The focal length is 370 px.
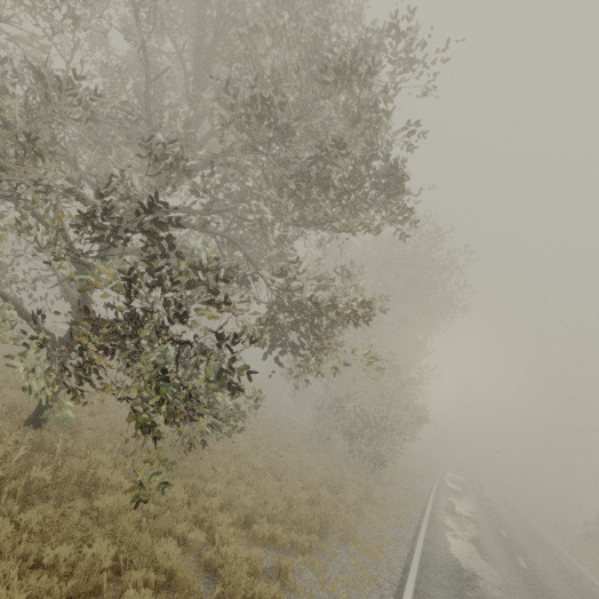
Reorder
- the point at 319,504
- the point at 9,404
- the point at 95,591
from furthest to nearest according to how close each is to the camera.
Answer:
the point at 319,504, the point at 9,404, the point at 95,591

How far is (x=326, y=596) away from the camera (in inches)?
269

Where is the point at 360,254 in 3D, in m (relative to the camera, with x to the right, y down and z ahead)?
(4.43, -3.20, 26.83)

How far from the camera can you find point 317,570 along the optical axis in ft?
25.2

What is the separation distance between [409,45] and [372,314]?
622 cm

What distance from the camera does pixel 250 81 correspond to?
9.08m

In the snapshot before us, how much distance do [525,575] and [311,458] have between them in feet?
31.1

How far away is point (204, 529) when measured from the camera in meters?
7.74

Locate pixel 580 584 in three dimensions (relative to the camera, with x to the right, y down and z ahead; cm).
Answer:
(1112, 1133, 1403)

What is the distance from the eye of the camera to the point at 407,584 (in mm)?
8330

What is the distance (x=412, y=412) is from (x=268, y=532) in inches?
625

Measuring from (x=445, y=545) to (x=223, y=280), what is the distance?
12892mm

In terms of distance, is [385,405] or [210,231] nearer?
[210,231]

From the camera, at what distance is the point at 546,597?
10819 mm

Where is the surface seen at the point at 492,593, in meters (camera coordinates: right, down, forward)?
(5.17, 7.92, 9.47)

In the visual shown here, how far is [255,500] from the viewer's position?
10.2 meters

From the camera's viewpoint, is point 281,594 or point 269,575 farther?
point 269,575

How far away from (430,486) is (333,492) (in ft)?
49.3

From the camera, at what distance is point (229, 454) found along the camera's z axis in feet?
43.5

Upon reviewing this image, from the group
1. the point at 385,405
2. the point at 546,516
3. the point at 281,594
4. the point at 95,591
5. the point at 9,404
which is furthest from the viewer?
the point at 546,516

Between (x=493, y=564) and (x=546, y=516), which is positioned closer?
(x=493, y=564)

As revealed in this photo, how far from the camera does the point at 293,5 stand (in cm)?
914
